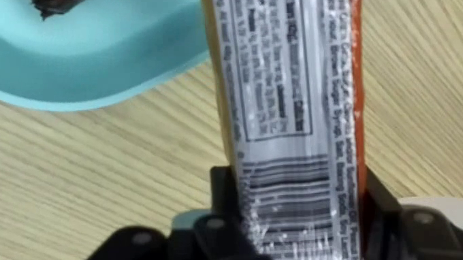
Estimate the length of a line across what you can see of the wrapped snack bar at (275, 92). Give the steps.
Physical size ≈ 4.0 cm
Endpoints: (218, 95), (362, 89)
Size in pixels = √((362 - 218)² + (95 - 89)²) = 144 px
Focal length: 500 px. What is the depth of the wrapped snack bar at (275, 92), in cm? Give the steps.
Depth = focal length · physical size / size in pixels = 500 · 4.0 / 144 = 13.9 cm
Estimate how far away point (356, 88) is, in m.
0.14
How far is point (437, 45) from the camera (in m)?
0.29
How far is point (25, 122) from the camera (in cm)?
22.6
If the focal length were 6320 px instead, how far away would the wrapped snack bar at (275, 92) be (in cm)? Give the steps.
Depth = focal length · physical size / size in pixels = 6320 · 4.0 / 144 = 175.6 cm
